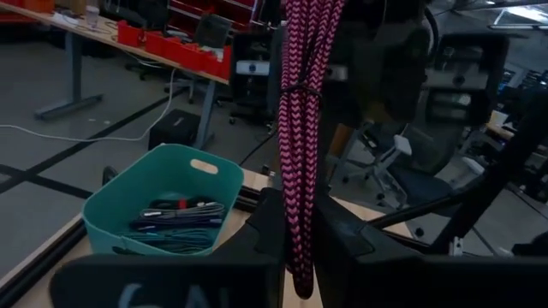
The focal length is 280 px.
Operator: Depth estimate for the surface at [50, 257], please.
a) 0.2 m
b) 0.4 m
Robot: b)
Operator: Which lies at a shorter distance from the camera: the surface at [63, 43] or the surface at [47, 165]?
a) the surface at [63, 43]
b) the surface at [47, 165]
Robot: b)
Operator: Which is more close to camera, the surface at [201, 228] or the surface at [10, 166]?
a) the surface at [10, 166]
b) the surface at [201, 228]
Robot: b)
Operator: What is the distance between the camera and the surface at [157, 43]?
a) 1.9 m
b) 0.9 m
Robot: a)
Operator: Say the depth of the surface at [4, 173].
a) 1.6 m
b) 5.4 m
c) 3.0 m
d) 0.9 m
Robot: a)
